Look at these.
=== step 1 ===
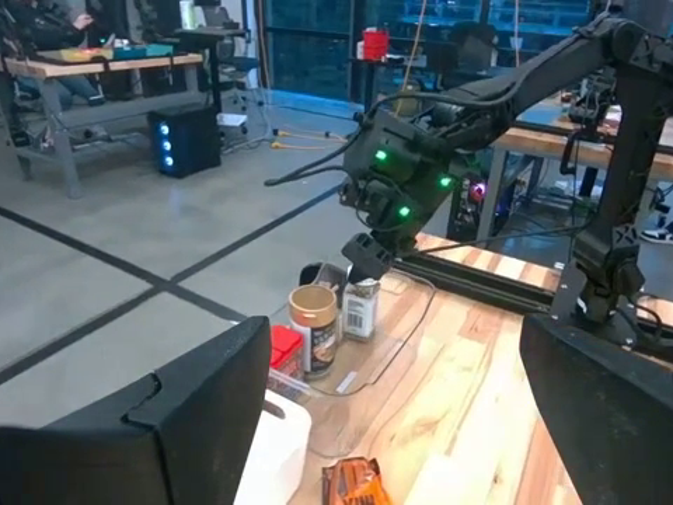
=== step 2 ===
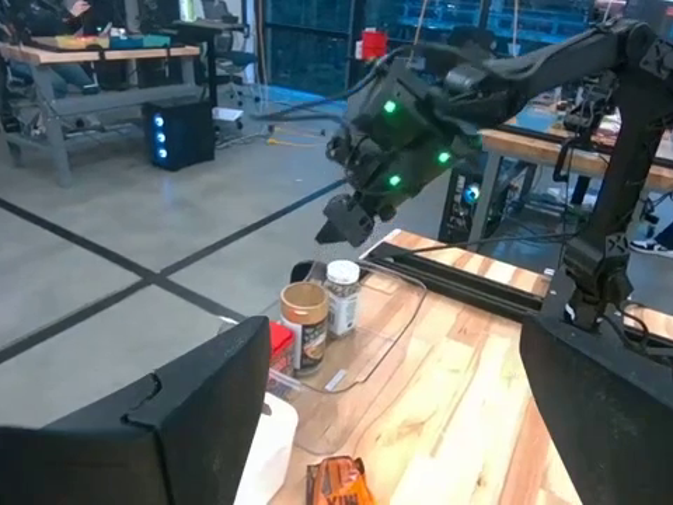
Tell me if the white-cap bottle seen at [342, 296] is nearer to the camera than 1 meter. yes
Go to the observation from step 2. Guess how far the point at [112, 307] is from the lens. 2.14 meters
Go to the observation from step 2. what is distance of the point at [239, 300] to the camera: 2.26 meters
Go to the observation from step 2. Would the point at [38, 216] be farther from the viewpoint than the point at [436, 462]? yes
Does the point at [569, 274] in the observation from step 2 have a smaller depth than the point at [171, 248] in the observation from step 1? yes
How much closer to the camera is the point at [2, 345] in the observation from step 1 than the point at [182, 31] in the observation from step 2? 1.71 meters
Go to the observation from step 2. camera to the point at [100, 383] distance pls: 1.74 meters
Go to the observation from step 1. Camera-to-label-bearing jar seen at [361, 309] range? 0.64 meters
